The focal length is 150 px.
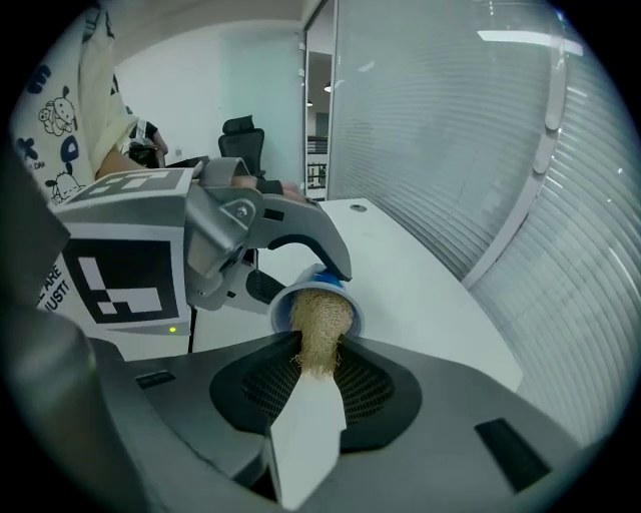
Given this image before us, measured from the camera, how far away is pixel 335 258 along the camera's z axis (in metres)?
0.121

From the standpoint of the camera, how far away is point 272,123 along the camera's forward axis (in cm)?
126.9

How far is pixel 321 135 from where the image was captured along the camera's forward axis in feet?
5.823

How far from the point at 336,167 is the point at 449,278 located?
908 mm

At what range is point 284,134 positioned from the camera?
1391 mm

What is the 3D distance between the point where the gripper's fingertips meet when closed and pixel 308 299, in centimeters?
2.1

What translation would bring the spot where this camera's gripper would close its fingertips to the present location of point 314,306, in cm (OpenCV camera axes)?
(0.3, -1.7, 0.0)

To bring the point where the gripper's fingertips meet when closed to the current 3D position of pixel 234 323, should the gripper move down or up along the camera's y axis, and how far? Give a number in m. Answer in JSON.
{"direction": "down", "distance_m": 0.063}

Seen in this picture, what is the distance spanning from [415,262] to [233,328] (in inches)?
16.48

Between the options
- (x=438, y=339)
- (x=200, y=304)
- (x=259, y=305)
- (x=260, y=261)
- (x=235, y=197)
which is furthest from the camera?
(x=260, y=261)

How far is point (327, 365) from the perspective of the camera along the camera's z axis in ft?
0.300

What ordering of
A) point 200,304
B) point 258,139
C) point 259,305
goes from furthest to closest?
point 258,139, point 259,305, point 200,304

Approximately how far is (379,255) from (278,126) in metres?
1.799

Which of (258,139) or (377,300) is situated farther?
(258,139)

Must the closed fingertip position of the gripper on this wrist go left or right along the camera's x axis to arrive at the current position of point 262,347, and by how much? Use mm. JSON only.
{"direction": "left", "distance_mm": 25}

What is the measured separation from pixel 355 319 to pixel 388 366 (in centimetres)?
5.8

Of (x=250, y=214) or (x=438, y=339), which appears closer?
(x=250, y=214)

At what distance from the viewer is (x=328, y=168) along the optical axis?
3.319 ft

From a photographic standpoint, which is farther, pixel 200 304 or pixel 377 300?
pixel 377 300

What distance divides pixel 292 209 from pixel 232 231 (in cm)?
3.8

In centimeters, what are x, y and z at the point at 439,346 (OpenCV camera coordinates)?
(20.6, 15.6, 19.8)

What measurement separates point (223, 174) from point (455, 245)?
1.674 feet

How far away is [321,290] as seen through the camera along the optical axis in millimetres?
110

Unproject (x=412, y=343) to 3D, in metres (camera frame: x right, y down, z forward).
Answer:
(0.153, 0.146, 0.209)

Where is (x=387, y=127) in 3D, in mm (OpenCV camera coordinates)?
(254, -489, 443)

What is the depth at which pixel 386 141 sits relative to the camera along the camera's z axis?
1.562 feet

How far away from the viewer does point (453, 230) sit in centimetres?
33.8
